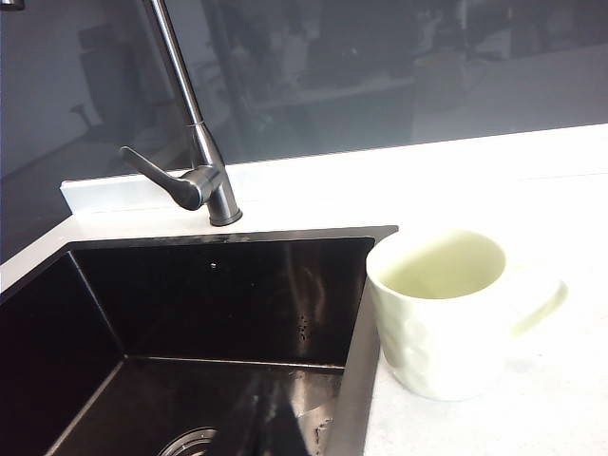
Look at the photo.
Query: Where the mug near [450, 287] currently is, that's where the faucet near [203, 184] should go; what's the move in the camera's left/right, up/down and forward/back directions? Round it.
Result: 0.23 m right / 0.10 m down / 0.24 m back
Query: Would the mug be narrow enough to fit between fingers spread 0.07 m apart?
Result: nope
